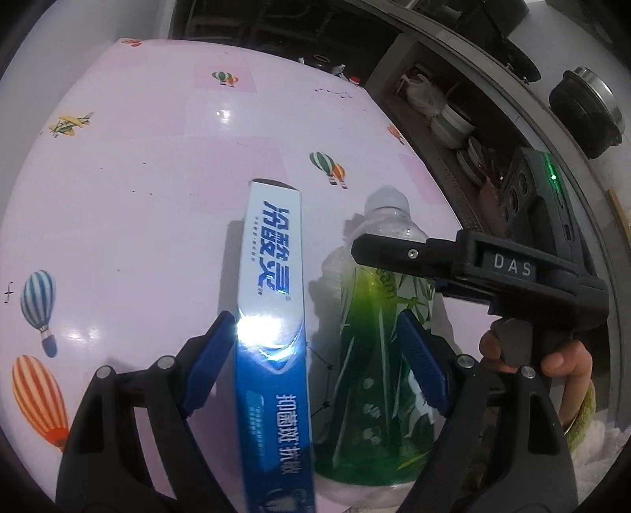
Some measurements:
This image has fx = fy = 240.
(1) So how far is the surface at (140, 150) from the surface at (511, 304)? A rough figure will do. Tell me briefly.
Solution: Somewhere around 12 in.
(2) I want the one farther from the camera, the surface at (367, 358) or the surface at (374, 184). Answer in a sentence.
Solution: That's the surface at (374, 184).
(3) What's the distance between the surface at (231, 256) and the surface at (412, 287)? A rough figure will do. Tell me briefly.
Solution: Looks like 5 in.
(4) How far apart are the surface at (374, 184) and the surface at (367, 358) in real space, point to point? A rough figure will do. Tell me briefly.
Solution: Somewhere around 8 in.
(5) Work out how far the surface at (140, 150) is from the camera's viewpoint. A rough figure will do. Tell me briefly.
Solution: Maybe 7 in.
(6) does the surface at (231, 256) exceed 3 in in distance from the camera
Solution: Yes
